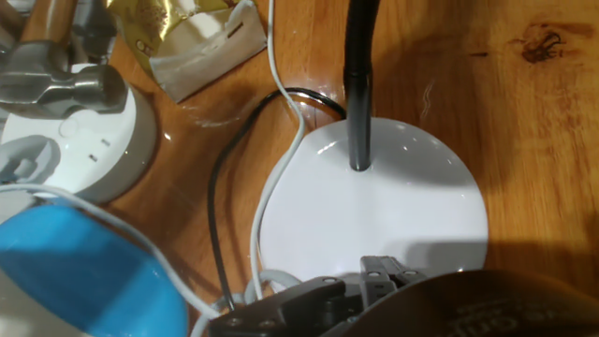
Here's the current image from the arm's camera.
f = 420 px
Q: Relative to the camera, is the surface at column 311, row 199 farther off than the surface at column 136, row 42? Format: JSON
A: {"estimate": false}
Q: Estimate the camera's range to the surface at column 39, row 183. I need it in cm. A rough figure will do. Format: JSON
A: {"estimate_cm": 28}
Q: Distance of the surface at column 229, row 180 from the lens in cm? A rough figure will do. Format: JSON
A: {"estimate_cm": 30}
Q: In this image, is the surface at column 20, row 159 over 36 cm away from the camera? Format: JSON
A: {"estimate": false}
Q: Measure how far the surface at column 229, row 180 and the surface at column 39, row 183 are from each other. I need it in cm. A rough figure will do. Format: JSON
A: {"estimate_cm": 12}
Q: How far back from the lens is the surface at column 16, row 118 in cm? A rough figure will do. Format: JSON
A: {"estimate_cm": 30}
